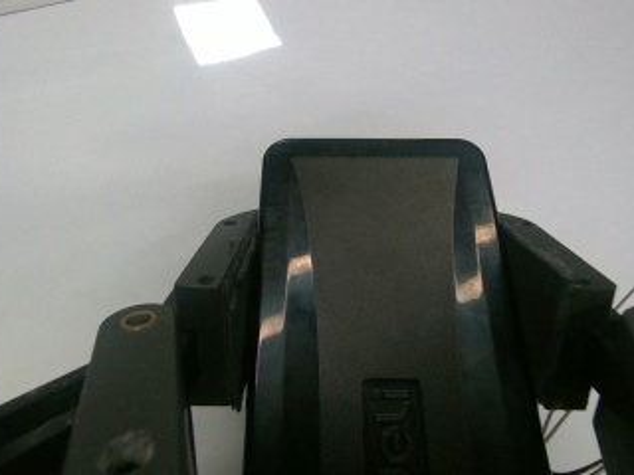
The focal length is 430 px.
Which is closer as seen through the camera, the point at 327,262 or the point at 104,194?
the point at 327,262

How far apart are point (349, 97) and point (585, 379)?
0.424ft

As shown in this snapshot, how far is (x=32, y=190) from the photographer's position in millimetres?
141

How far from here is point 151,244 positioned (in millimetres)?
136

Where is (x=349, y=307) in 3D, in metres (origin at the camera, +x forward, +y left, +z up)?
(0.080, -0.006, -0.013)

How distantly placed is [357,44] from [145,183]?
105 mm

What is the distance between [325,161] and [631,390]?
0.224 feet

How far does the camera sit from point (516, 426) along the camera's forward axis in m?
0.071

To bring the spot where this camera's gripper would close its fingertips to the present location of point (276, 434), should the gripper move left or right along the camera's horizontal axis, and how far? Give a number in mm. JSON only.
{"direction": "left", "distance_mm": 19}

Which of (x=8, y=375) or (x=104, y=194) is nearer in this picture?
(x=8, y=375)

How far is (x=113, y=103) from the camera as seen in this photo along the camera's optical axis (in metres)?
0.159

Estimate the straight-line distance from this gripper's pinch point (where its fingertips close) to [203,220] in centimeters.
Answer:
5.8

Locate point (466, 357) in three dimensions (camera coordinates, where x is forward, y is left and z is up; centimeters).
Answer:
(7.6, -2.7, -2.1)

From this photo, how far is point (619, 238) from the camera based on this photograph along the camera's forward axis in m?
0.147

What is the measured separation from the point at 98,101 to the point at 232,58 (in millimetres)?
54

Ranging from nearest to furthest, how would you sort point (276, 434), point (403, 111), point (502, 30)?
point (276, 434), point (403, 111), point (502, 30)

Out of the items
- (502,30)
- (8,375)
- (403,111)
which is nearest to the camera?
(8,375)

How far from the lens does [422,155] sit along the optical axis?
9.7 centimetres

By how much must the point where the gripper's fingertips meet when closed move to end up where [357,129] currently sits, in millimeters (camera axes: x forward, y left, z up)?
(50, -3, 43)

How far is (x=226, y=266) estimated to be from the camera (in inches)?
3.02

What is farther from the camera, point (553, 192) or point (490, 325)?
point (553, 192)

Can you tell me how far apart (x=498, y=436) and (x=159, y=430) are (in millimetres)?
53

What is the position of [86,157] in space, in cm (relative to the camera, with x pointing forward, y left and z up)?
(14.8, 7.9, 2.7)

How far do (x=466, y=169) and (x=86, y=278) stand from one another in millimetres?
111

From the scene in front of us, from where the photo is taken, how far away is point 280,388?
0.241ft

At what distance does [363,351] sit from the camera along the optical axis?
0.076 metres

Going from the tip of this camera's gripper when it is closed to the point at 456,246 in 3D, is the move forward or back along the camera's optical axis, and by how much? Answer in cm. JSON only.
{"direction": "back", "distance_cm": 2.4}
